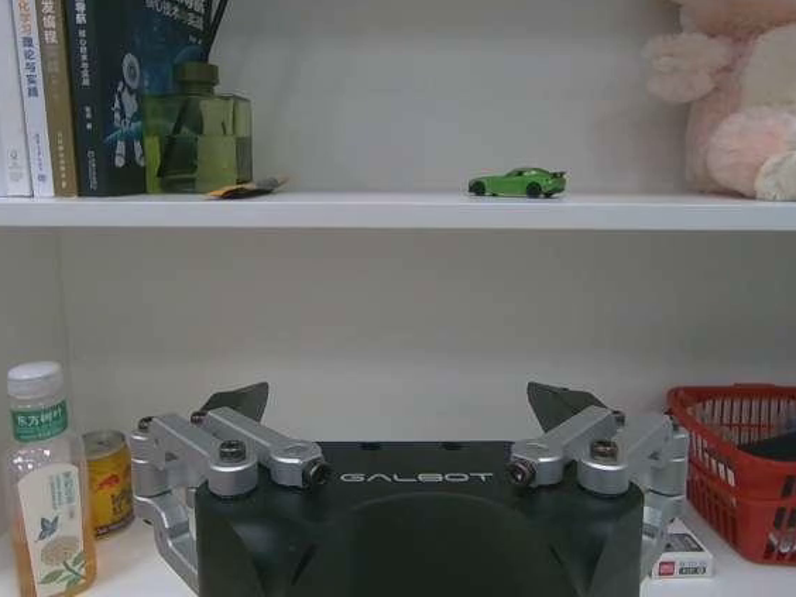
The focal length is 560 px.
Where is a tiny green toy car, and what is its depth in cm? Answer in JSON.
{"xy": [518, 182], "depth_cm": 46.1}
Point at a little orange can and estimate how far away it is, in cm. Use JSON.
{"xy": [106, 479], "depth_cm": 55.4}
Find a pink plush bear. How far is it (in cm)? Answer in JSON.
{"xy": [743, 61], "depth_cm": 50.4}
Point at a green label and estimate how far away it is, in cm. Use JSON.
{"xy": [40, 421], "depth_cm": 45.4}
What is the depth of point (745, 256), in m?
0.64
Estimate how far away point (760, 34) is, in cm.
50.4
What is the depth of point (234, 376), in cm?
67.6
